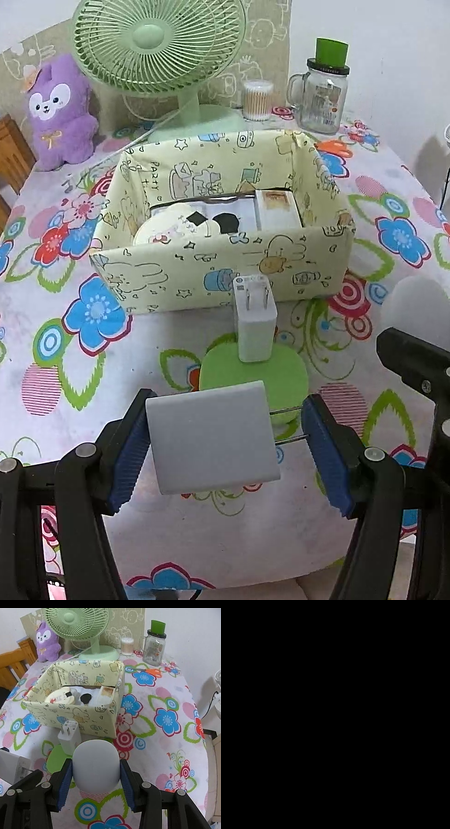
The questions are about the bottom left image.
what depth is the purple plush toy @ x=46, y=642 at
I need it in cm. 40.5
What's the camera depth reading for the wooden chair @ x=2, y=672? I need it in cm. 56.9
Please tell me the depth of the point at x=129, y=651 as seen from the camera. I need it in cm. 45.9
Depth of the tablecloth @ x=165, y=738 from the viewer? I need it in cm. 26.3
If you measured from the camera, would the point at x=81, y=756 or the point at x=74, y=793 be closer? point at x=81, y=756
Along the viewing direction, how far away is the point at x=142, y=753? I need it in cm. 24.4
